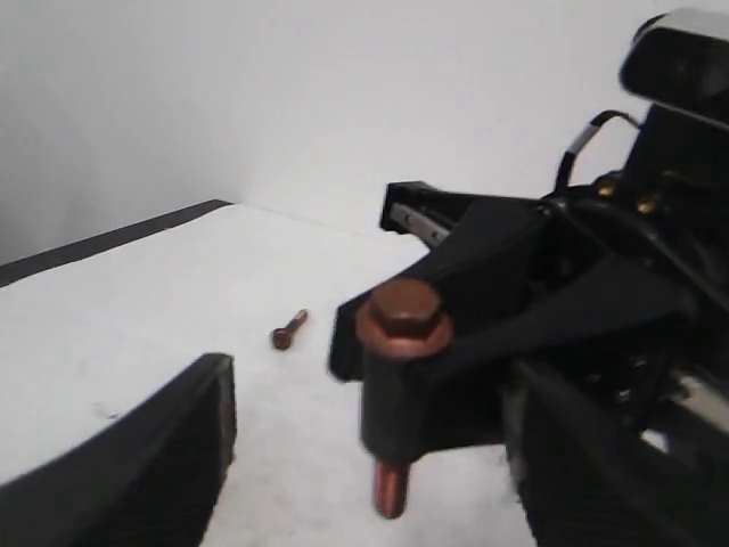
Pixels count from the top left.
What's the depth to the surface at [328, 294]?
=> 24.0in
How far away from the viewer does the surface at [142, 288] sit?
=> 22.6in
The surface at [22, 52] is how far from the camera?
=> 36.3in
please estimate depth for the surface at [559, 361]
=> 4.9in
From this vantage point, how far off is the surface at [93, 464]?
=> 3.0in
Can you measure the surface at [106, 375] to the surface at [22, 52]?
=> 28.9in
